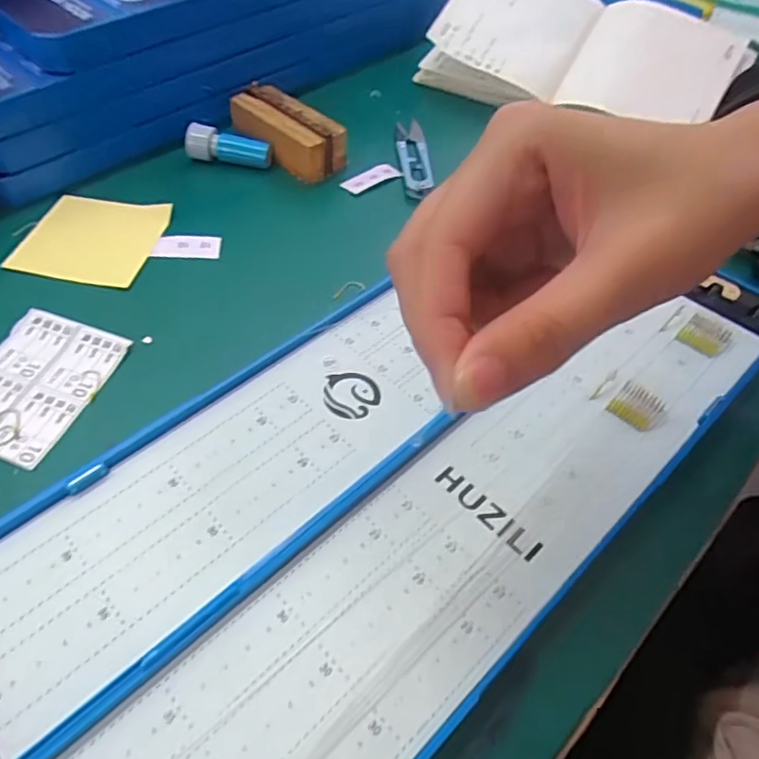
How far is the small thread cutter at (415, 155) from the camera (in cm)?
44.5
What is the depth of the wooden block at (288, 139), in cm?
43.5
